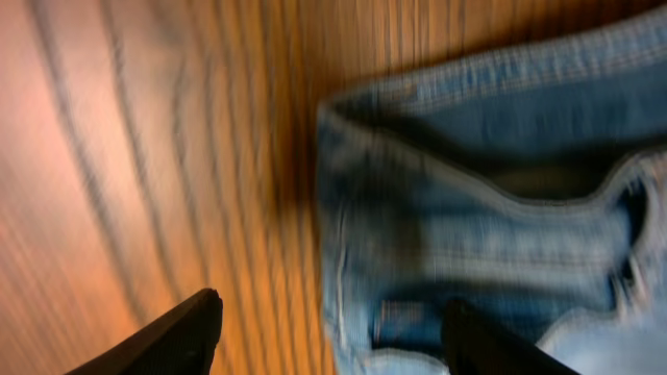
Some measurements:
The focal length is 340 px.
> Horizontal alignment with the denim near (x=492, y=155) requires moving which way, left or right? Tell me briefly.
Should be right.
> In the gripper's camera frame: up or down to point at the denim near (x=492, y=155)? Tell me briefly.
Should be up.
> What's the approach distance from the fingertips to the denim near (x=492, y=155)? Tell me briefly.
About 1.5 inches.
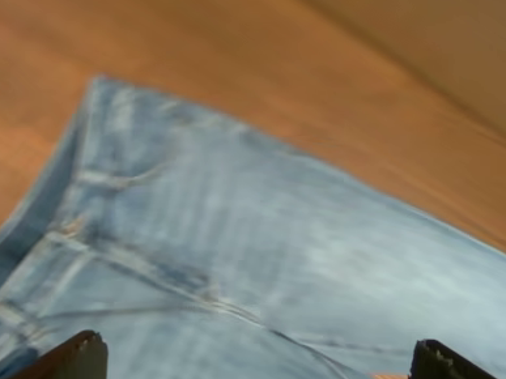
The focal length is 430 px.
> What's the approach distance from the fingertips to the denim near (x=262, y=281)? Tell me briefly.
About 12.8 inches.
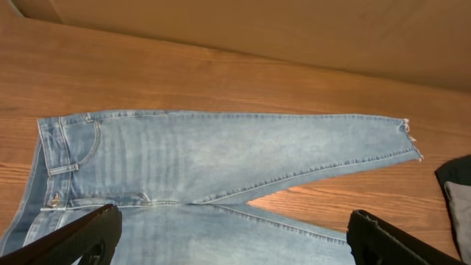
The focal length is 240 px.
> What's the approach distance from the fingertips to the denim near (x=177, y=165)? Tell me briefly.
About 14.4 inches.
